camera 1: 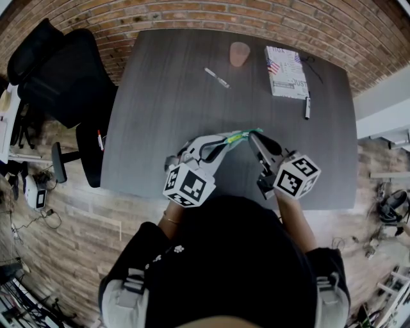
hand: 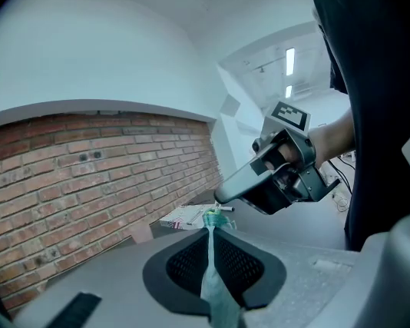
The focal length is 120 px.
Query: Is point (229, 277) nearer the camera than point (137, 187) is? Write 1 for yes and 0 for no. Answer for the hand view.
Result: 1
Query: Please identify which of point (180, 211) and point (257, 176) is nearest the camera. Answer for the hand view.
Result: point (257, 176)
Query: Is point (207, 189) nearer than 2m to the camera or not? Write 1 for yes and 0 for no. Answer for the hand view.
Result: 1
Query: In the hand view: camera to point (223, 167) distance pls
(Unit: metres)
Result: 1.294
